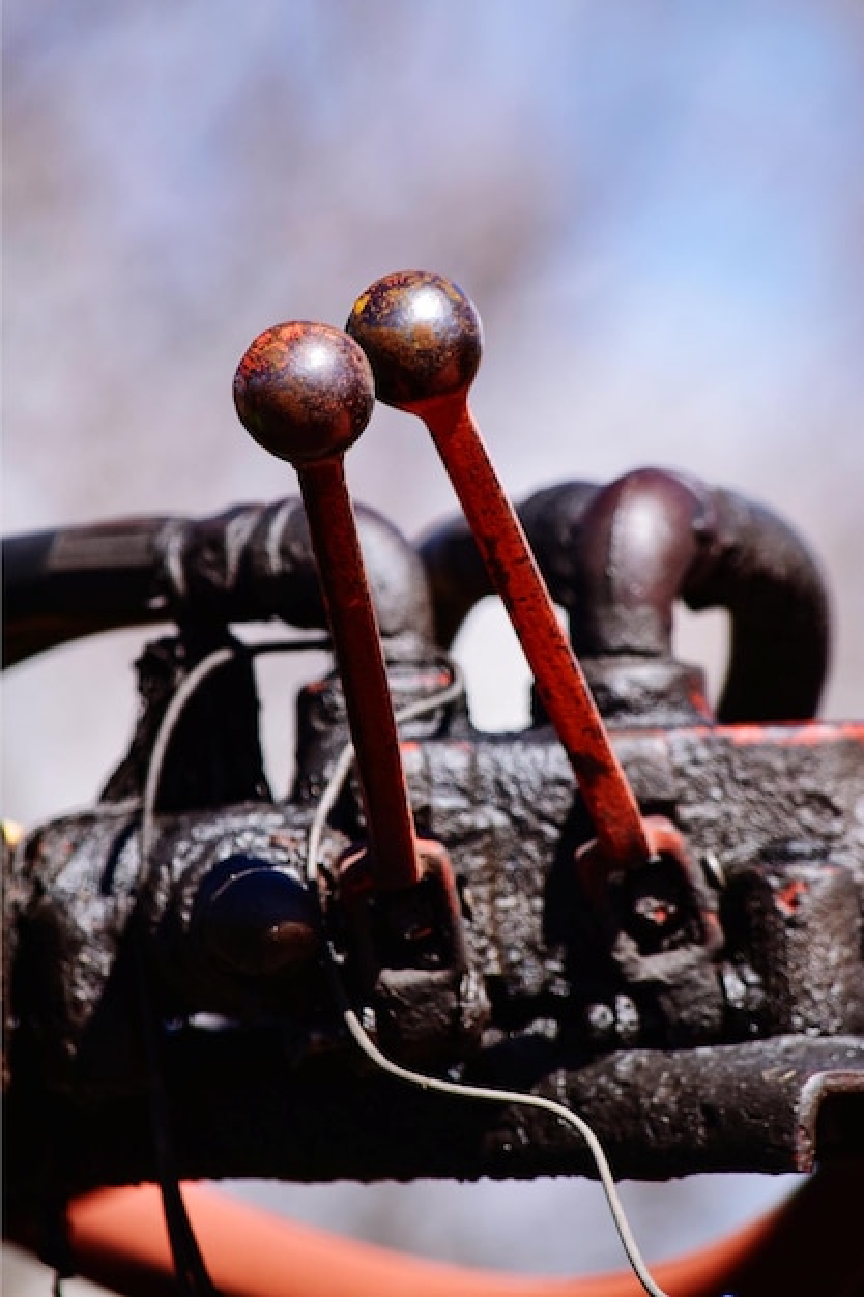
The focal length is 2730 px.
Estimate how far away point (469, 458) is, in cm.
69.0
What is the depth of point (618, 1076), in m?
0.788
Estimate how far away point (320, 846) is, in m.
0.796
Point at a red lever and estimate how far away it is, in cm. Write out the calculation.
Pixel: (438, 392)
Opposite edges: (392, 276), (637, 860)
Size in pixels = √((637 - 392)² + (860 - 276)²) = 633 px
True size ≈ 16.0 cm
Distance = focal length · true size / size in pixels = 2730 · 16.0 / 633 = 69.0 cm
